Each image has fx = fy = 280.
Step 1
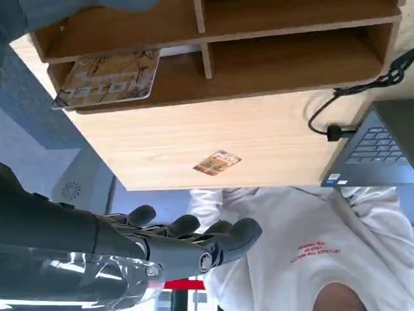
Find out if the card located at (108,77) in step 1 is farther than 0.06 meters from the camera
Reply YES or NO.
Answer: YES.
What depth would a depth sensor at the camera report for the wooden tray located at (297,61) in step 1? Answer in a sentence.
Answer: In camera coordinates, the wooden tray located at (297,61) in step 1 has a depth of 0.172 meters.
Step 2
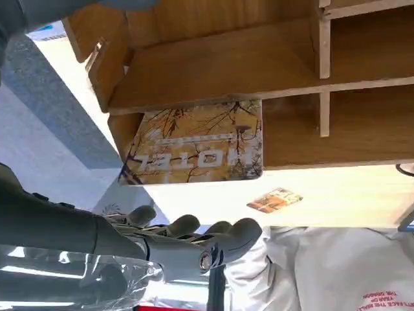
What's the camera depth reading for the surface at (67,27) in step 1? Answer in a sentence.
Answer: Seen from the camera, the surface at (67,27) in step 1 lies at a depth of 0.180 meters.
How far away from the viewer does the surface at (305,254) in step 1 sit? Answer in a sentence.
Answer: From the lens, the surface at (305,254) in step 1 is about 0.765 meters away.
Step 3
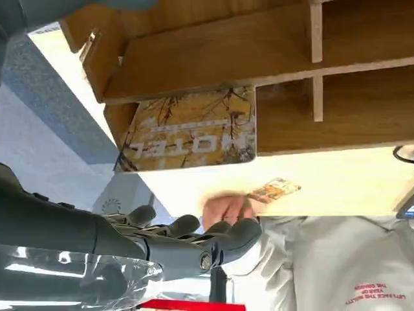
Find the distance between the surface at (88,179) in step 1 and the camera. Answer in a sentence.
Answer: Relative to the camera, the surface at (88,179) in step 1 sits at a depth of 1.275 meters.
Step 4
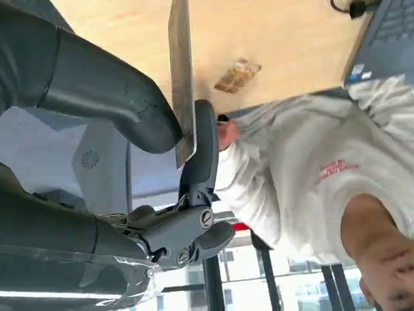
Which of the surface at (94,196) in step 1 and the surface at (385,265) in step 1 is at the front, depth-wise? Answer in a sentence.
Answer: In the comparison between the surface at (94,196) in step 1 and the surface at (385,265) in step 1, the closer to the camera is the surface at (385,265) in step 1.
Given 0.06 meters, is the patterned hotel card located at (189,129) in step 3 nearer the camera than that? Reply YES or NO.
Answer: NO.
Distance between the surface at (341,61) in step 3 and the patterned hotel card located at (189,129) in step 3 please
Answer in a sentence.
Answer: Measured in 3D, the distance from the surface at (341,61) in step 3 to the patterned hotel card located at (189,129) in step 3 is 0.063 meters.
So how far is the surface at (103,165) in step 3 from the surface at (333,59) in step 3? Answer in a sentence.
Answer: The distance of the surface at (103,165) in step 3 from the surface at (333,59) in step 3 is about 2.035 meters.
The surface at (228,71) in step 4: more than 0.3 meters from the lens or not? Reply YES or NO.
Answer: YES.
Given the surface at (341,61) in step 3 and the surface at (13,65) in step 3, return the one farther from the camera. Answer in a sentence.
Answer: For the surface at (341,61) in step 3 versus the surface at (13,65) in step 3, the deeper object is the surface at (13,65) in step 3.
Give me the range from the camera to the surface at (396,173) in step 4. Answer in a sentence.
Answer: Relative to the camera, the surface at (396,173) in step 4 sits at a depth of 0.719 meters.
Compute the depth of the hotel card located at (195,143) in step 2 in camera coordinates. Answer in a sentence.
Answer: The picture puts the hotel card located at (195,143) in step 2 at a depth of 0.109 meters.
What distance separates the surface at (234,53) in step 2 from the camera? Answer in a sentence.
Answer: The camera is separated from the surface at (234,53) in step 2 by 0.137 meters.
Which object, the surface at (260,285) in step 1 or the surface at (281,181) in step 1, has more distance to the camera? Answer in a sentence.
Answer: Between the surface at (260,285) in step 1 and the surface at (281,181) in step 1, the more distant from the lens is the surface at (260,285) in step 1.
